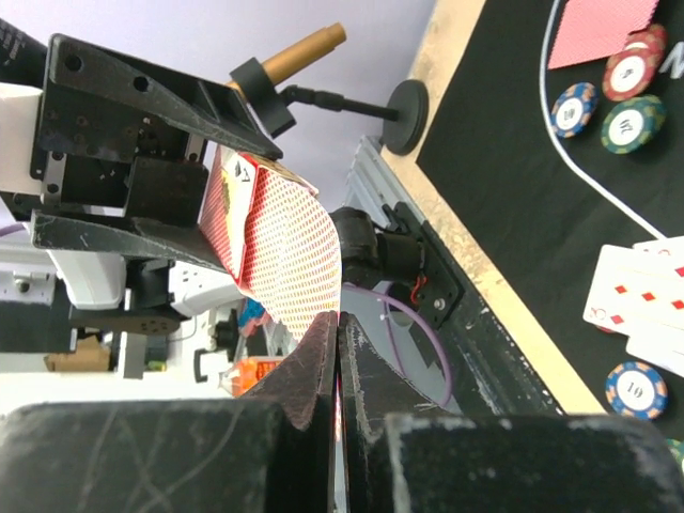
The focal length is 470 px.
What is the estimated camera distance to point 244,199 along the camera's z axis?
233 millimetres

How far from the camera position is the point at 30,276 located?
1.121 m

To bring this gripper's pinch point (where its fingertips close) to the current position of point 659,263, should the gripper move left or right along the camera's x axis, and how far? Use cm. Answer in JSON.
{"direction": "right", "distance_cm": 23.3}

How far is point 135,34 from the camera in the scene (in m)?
0.630

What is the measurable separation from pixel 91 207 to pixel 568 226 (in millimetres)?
387

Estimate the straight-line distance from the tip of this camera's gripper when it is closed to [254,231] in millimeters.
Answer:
97

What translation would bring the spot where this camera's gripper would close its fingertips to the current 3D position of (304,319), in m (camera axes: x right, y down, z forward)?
(-0.013, -0.003, 0.036)

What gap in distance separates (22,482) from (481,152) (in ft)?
1.806

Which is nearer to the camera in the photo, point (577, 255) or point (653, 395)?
point (653, 395)

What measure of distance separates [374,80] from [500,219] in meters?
0.374

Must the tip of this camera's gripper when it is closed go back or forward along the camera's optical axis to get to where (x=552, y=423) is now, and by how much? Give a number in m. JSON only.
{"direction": "back", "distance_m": 0.115}

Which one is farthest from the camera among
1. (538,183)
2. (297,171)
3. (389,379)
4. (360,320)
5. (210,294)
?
(297,171)

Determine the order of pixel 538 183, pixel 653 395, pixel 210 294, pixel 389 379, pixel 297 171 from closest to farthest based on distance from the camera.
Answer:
pixel 389 379, pixel 653 395, pixel 538 183, pixel 210 294, pixel 297 171

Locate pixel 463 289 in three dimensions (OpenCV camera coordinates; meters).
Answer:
(0.141, 0.038, 0.540)

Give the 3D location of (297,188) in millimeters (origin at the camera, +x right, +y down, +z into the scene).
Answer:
(-19, -29, 201)

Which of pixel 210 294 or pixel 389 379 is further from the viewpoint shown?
pixel 210 294

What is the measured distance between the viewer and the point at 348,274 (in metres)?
0.543

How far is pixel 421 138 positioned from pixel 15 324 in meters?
1.042

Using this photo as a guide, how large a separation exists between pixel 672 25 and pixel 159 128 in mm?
377

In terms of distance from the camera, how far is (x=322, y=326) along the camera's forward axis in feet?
0.401

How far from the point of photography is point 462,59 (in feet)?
1.910

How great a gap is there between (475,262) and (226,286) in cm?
29.4

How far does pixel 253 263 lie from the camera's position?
226mm

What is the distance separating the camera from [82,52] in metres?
0.232

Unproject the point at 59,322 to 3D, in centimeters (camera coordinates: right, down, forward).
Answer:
(-69.5, 16.2, 113.1)

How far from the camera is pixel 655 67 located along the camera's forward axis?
34.1 centimetres

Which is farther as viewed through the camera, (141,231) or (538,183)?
(538,183)
